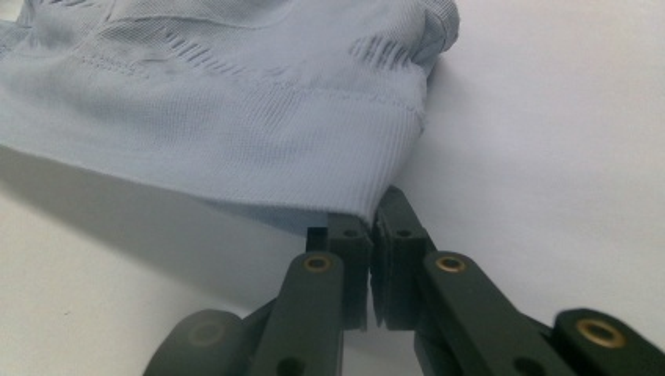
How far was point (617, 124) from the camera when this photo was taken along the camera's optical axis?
0.163 m

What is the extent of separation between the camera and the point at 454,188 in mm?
152

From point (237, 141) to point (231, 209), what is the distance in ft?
0.136

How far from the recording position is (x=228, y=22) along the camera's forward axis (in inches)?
7.20

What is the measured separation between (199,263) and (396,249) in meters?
0.098

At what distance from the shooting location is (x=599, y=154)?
0.505 feet

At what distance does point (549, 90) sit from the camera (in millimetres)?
182

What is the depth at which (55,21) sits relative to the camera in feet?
0.613

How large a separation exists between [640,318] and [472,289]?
0.095 metres

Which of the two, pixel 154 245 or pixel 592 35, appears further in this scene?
pixel 592 35

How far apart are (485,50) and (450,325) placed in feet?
0.651

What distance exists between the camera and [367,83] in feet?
0.425

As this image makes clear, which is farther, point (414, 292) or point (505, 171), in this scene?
point (505, 171)

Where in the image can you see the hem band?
(314, 148)

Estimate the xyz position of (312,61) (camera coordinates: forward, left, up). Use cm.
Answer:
(14.8, 0.8, 5.5)

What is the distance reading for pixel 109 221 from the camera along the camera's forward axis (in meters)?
0.160

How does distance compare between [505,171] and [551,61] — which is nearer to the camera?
[505,171]

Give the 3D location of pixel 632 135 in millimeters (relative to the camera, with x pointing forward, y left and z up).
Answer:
(158, -141, 24)
